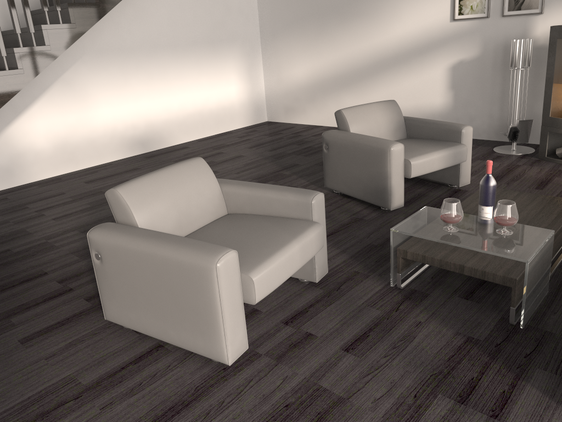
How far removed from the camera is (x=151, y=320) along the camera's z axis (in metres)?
2.27

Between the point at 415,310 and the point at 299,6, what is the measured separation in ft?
18.2

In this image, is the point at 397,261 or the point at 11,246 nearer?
the point at 397,261

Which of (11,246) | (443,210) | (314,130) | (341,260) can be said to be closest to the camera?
(443,210)

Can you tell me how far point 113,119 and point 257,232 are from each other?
4.18 metres

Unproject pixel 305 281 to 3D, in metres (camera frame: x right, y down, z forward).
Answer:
(0.14, 0.51, 2.79)

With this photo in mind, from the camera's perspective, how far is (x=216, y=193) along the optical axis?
9.28 ft

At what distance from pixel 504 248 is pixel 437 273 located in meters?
0.58

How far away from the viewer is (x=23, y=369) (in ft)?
7.29

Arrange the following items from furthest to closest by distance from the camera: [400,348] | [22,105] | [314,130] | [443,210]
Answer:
[314,130] > [22,105] > [443,210] > [400,348]

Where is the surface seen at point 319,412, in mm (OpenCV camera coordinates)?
(144, 832, 1835)

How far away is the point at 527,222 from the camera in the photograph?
2.75 m

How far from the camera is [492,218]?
2575 mm

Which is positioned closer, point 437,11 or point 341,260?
point 341,260

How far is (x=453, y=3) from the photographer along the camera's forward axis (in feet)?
18.0

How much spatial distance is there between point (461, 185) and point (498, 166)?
823 mm

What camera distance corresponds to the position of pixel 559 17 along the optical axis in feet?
15.9

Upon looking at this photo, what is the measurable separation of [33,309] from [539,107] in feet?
16.7

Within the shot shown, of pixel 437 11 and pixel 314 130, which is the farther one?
pixel 314 130

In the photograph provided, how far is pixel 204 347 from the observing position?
6.95 feet

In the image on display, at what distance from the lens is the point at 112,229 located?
231 centimetres

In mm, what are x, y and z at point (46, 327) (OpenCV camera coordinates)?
(-1226, 707, 2547)

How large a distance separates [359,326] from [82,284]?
172 centimetres
